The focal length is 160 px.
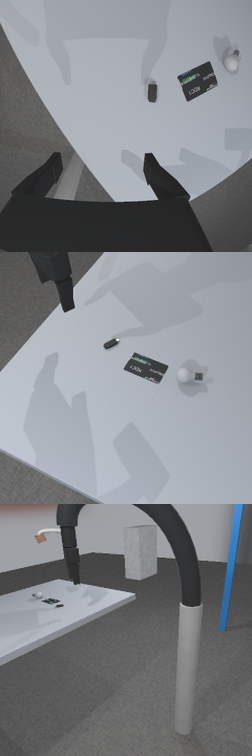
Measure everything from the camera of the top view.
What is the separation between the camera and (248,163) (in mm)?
1247

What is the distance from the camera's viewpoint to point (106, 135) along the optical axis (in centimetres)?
29.7

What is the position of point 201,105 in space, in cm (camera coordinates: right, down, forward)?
(15.6, -4.2, 29.7)

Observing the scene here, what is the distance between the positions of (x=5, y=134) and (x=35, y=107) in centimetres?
37.5

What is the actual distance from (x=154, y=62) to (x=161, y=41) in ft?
0.14

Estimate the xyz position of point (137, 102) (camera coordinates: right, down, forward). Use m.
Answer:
(0.021, -0.044, 0.284)

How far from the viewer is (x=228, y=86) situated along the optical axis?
0.952 ft

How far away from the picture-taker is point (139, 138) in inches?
12.01

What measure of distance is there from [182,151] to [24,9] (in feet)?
1.47

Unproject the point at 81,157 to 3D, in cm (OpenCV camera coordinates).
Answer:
(-8.9, 6.5, 30.7)

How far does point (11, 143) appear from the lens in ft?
3.17

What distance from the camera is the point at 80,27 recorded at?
23.3 cm

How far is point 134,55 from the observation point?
25.9 centimetres

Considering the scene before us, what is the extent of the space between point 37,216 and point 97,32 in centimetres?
27.8

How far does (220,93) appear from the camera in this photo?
0.29 metres

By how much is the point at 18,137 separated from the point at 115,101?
3.408 ft

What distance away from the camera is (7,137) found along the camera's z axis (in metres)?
0.95

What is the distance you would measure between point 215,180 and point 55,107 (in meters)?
0.43
